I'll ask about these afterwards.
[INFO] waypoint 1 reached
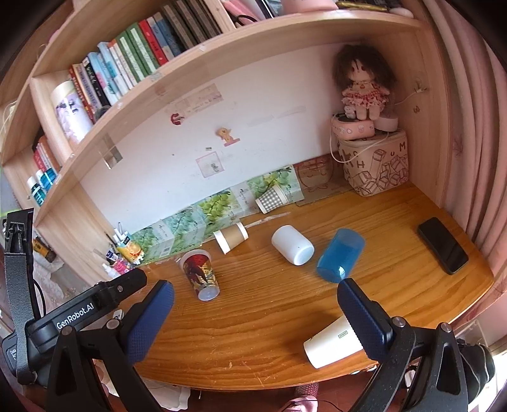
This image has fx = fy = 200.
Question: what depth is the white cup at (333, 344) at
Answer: 22.4 cm.

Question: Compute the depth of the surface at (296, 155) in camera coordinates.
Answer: 56.5 cm.

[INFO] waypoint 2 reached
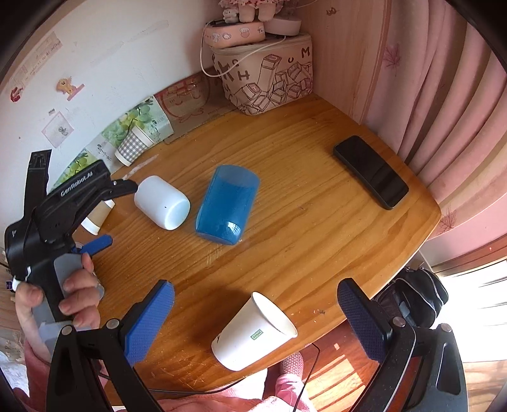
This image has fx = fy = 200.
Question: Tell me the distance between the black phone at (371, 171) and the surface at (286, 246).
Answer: 19.5 cm.

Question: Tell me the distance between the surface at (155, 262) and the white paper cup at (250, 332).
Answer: 20.1 cm.

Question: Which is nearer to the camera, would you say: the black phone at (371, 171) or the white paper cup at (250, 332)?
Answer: The white paper cup.

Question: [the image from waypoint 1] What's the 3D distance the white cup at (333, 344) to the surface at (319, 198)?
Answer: 43.2 cm.

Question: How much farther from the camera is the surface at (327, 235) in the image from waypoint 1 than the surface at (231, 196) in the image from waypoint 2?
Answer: 20.8 cm.

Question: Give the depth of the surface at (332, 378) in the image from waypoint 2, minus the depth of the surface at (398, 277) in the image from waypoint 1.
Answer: 41.6 cm.

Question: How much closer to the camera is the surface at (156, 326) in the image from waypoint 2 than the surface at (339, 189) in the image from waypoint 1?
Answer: 47.9 cm.

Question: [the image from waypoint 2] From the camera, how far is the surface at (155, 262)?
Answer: 28.8 cm.

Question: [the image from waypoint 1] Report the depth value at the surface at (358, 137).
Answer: 41.9 cm.

